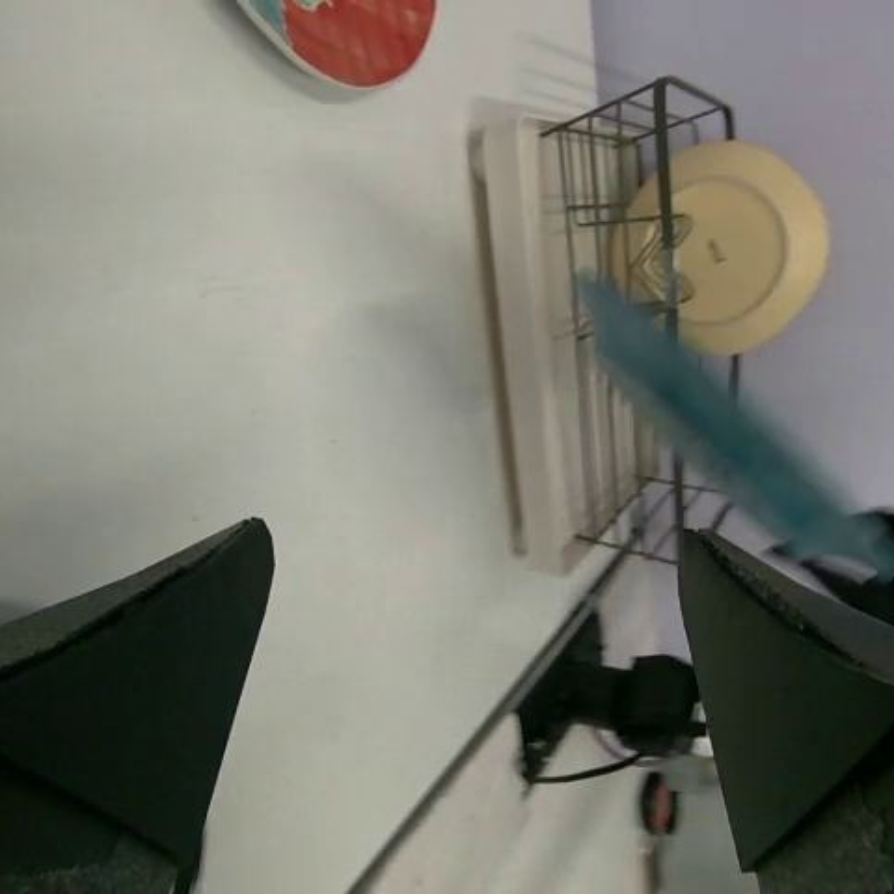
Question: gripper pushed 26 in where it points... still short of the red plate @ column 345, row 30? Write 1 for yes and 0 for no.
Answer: 0

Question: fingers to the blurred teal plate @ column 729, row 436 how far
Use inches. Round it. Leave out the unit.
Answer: 7

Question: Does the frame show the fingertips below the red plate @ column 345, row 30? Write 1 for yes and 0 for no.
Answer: 1

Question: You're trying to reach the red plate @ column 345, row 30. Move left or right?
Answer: left

